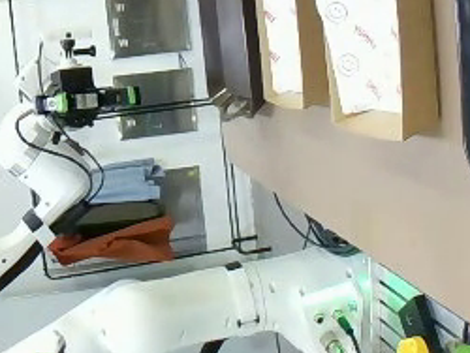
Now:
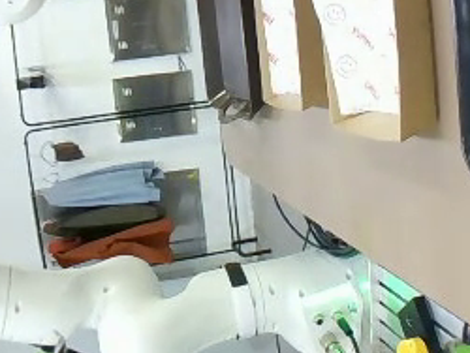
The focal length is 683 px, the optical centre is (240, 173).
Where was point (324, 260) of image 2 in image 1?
[324, 258]
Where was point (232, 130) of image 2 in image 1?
[232, 128]
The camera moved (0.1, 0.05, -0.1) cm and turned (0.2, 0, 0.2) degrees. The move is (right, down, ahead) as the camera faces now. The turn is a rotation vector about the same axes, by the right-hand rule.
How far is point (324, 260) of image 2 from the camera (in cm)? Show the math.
Match in image 1: (324, 258)
Lens distortion: small
With the camera's turn undone = (324, 258) rotated by (-0.2, 0, -0.2) degrees = (324, 260)
Shift in x = 324 - 324 = 0 px, too small to triangulate
Estimated depth ≈ 102.3 cm
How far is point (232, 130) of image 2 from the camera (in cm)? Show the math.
Match in image 1: (232, 128)
Lens distortion: small
With the camera's turn undone = (232, 128) rotated by (-0.2, 0, -0.2) degrees = (232, 130)
Shift in x = 232 - 232 = 0 px, too small to triangulate
Estimated depth ≈ 108.9 cm
